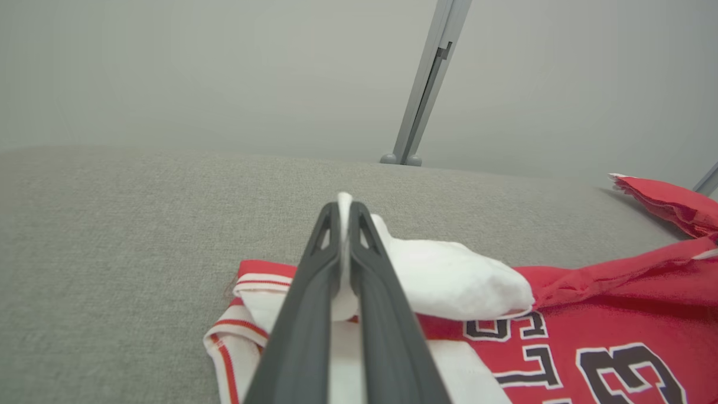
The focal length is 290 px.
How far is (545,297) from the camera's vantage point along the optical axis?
0.214 m

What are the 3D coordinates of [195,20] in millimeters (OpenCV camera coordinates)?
(-294, -325, 493)

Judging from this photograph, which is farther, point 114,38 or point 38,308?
point 114,38

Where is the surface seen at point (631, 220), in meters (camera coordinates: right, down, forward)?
(0.366, 0.025, 0.387)

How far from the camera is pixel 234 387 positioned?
0.470 feet

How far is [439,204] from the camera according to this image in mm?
326

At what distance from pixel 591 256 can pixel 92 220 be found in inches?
17.88

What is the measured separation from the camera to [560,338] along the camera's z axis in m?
0.207

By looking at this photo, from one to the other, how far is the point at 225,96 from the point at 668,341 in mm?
705

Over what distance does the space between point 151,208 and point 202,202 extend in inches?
1.58

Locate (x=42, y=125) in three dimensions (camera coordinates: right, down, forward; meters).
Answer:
(-0.666, -0.160, 0.559)

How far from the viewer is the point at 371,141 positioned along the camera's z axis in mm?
690

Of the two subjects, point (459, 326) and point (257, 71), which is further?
point (257, 71)

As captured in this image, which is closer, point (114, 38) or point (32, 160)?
point (32, 160)

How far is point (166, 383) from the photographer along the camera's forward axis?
0.474ft

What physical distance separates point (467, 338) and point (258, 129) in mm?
587

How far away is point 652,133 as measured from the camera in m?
0.800

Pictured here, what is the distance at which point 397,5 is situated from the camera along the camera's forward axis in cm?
52.4

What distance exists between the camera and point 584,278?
0.224m

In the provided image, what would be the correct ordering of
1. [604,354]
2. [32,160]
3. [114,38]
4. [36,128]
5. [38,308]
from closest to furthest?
[38,308] → [604,354] → [32,160] → [114,38] → [36,128]

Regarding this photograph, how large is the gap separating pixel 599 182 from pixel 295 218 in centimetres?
100.4

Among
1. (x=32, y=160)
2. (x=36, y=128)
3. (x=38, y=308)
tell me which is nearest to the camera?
(x=38, y=308)

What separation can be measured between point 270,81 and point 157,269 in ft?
1.576
